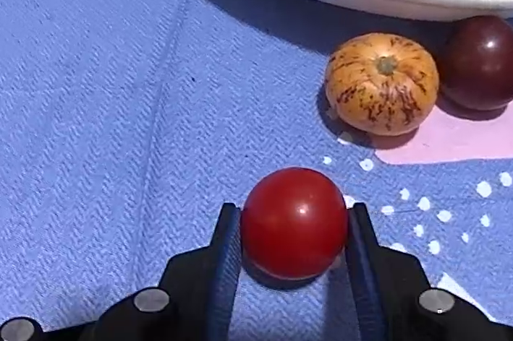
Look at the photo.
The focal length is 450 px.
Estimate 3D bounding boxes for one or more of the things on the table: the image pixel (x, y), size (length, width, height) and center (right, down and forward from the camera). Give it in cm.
1. small orange pumpkin: [382, 84], [3.7, 3.2, 3.0], [4.3, -2.5, 15.2] cm

